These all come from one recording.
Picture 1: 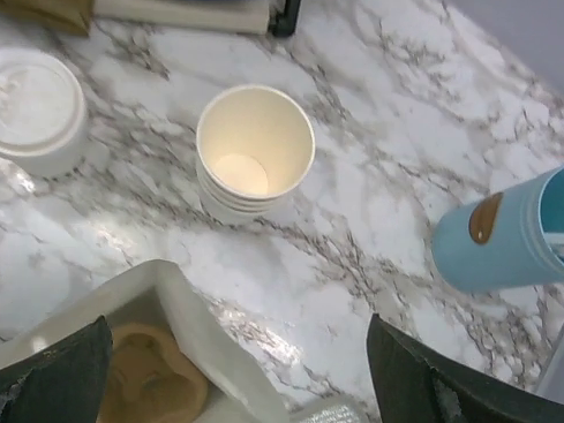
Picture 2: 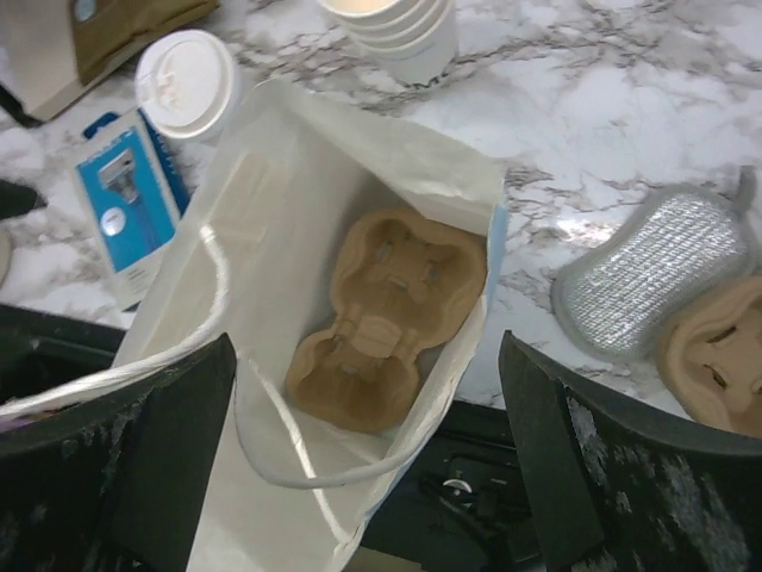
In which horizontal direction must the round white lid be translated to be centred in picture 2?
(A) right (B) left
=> A
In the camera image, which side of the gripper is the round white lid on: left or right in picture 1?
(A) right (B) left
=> B
